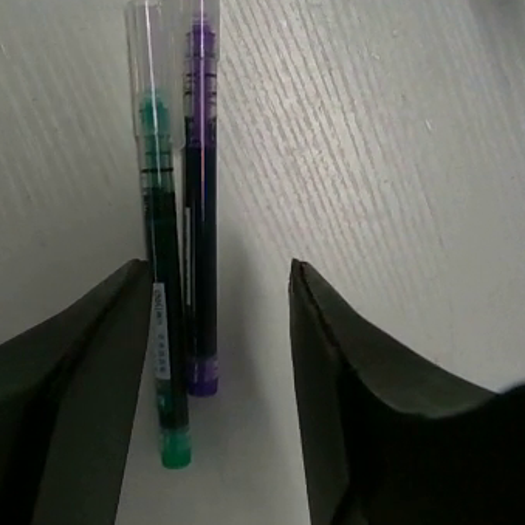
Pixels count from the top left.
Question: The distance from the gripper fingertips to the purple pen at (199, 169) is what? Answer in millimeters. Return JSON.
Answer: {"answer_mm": 45}

